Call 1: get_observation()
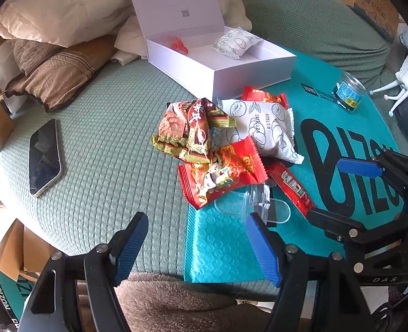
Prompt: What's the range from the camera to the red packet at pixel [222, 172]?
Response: 14.6 cm

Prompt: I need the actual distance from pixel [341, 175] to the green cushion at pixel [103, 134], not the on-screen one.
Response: 34.7 cm

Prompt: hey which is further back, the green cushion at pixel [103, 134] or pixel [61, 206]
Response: The green cushion at pixel [103, 134]

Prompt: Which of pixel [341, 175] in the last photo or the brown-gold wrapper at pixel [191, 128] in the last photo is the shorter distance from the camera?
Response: The brown-gold wrapper at pixel [191, 128] in the last photo

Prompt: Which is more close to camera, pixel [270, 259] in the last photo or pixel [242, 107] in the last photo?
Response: Pixel [270, 259] in the last photo

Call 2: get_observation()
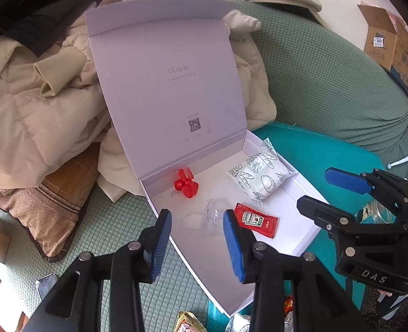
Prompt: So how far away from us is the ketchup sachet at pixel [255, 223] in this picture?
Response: 24.4 cm

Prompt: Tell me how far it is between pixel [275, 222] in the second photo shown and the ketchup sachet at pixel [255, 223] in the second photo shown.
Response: 3.6 cm

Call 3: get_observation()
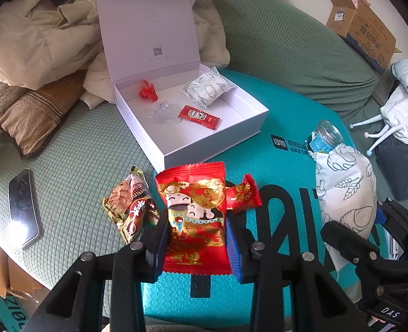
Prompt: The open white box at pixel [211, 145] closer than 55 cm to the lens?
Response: Yep

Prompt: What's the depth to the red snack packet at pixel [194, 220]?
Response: 10.3 cm

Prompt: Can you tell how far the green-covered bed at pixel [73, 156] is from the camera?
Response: 23.4 cm

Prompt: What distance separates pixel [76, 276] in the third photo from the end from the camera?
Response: 5.4 cm

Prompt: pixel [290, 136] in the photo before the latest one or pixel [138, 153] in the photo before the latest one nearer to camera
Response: Pixel [138, 153] in the photo before the latest one

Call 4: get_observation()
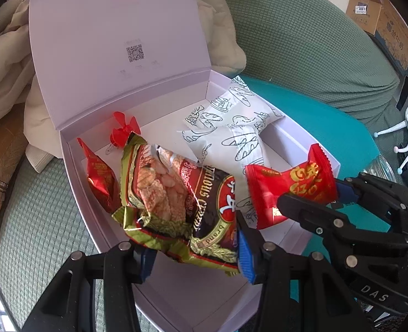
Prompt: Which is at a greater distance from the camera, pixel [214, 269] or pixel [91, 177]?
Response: Pixel [214, 269]

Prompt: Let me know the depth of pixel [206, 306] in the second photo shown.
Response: 17.5 cm

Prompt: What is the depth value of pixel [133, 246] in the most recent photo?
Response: 7.5 cm

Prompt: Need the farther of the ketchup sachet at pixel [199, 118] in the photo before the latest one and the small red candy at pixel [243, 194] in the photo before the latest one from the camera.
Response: The ketchup sachet

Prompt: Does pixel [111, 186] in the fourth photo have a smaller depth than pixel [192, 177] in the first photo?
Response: Yep

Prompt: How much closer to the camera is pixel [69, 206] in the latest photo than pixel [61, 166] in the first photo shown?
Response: 3.4 cm

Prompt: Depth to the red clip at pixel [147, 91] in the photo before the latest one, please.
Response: 31.8 cm

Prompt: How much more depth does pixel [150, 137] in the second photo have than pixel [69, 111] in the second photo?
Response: 7.2 cm

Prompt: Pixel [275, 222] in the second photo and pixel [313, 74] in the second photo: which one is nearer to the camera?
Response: Pixel [275, 222] in the second photo

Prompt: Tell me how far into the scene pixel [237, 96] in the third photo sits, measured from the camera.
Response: 33.6 cm

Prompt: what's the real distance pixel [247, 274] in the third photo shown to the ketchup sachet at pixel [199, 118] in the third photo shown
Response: 28.6 cm

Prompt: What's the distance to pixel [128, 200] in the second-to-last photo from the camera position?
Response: 19.2 cm

